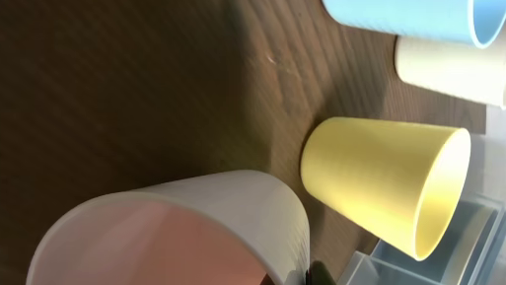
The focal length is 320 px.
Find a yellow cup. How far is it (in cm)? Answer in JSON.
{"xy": [384, 168], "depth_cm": 16.3}
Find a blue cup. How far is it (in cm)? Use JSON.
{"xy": [448, 14], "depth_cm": 13.3}
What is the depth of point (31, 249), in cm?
11.1
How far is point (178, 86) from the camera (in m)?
0.134
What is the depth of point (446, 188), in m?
0.205
